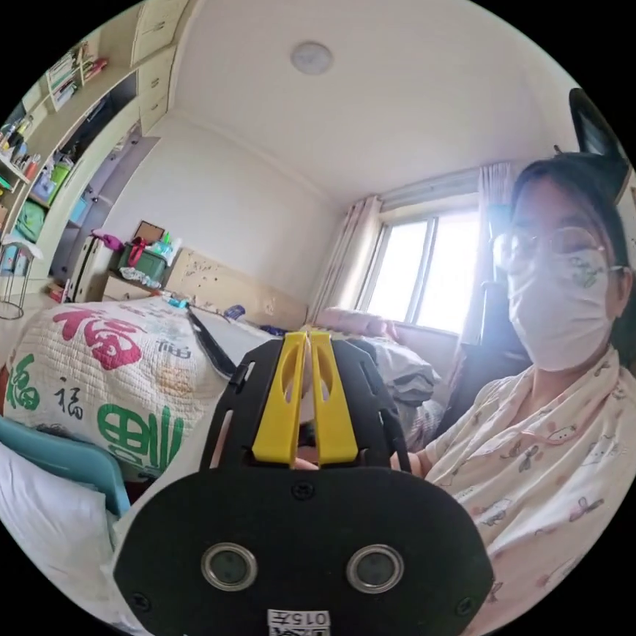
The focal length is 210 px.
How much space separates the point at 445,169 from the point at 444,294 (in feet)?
10.397

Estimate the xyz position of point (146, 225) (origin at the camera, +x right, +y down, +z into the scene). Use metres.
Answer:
(-4.006, -2.258, 3.583)

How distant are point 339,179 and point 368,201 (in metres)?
1.103

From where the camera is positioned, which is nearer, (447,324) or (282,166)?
(447,324)

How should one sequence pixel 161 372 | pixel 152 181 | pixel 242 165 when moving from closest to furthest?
pixel 161 372, pixel 152 181, pixel 242 165

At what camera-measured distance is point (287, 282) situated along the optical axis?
6.059 meters

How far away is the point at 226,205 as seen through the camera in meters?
4.682

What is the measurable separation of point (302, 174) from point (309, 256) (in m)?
2.661

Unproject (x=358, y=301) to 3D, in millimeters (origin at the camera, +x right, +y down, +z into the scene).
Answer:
(1112, -464, 5655)

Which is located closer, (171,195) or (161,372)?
(161,372)

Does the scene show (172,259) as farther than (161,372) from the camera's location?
Yes

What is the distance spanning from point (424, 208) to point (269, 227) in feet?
13.871

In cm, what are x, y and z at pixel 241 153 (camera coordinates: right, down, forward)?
(-212.8, -472.8, 458.2)

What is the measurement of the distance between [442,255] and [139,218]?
7.134 m

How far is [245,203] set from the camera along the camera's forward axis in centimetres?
496.0

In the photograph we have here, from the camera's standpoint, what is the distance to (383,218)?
5.653 m

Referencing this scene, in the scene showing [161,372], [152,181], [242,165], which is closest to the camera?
[161,372]

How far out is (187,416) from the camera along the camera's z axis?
658 mm

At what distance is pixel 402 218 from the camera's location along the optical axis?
5301mm

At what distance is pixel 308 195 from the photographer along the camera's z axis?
602.3 centimetres

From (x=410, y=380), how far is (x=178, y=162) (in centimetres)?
664.8

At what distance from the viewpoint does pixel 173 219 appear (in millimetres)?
3987

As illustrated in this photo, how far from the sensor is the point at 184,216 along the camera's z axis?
13.544ft
